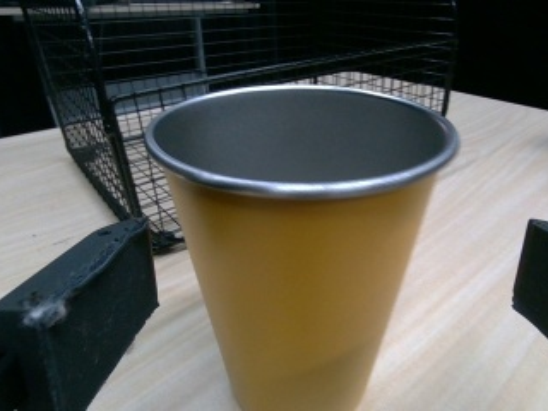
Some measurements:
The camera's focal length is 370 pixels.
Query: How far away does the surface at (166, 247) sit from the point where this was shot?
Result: 0.242 meters.
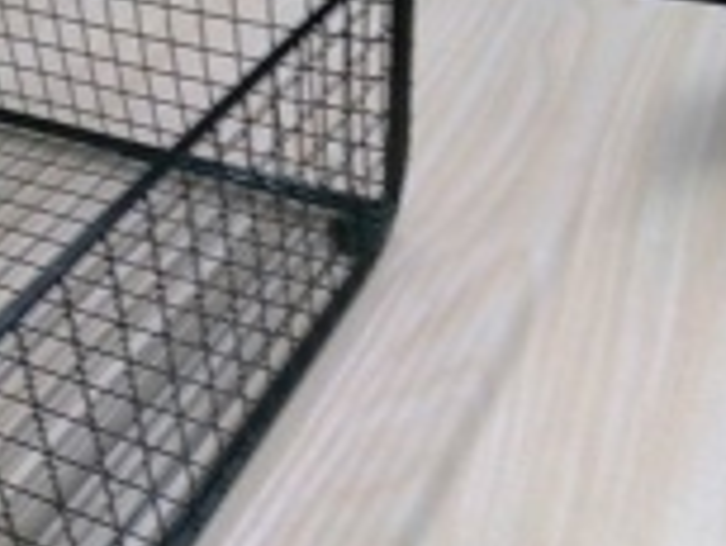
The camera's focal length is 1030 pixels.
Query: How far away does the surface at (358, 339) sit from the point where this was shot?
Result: 0.314 meters.
